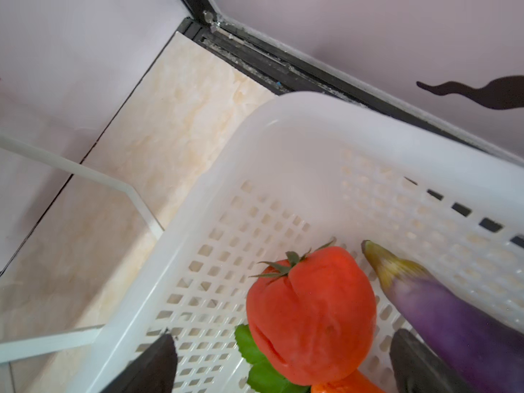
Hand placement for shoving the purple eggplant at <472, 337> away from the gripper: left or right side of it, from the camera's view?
Left
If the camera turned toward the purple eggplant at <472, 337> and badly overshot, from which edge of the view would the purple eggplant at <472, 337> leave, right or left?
Left
